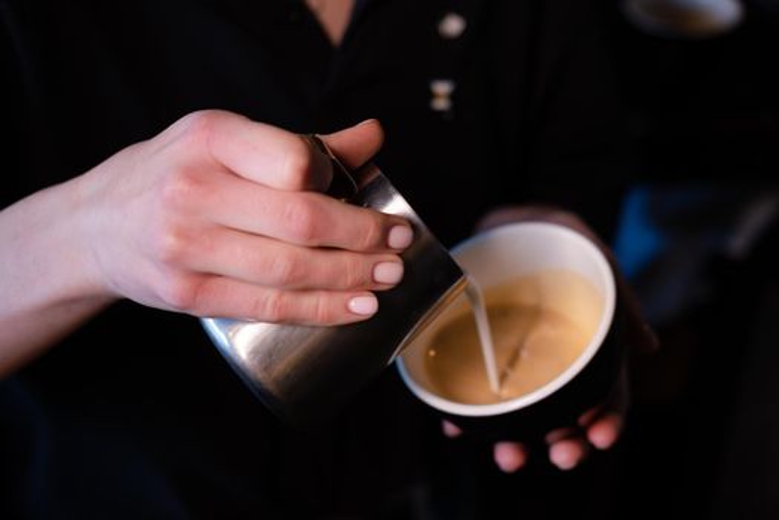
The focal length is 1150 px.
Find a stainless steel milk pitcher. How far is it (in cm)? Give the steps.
Position in the image: (350, 348)
Edges: (264, 401), (425, 226)
Apparent size = sqrt((425 - 264)^2 + (401 - 226)^2) = 238 px
True size: about 9.5 cm
Depth = focal length * true size / apparent size = 1150 * 9.5 / 238 = 45.9 cm
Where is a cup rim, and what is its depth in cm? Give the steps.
Position in the image: (561, 376)
Edges: (457, 415), (598, 248)
Apparent size = sqrt((598 - 457)^2 + (415 - 248)^2) = 219 px
True size: about 9.5 cm
Depth = focal length * true size / apparent size = 1150 * 9.5 / 219 = 49.9 cm
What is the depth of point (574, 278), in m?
0.575
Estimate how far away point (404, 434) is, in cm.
72.0
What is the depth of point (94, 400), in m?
0.600
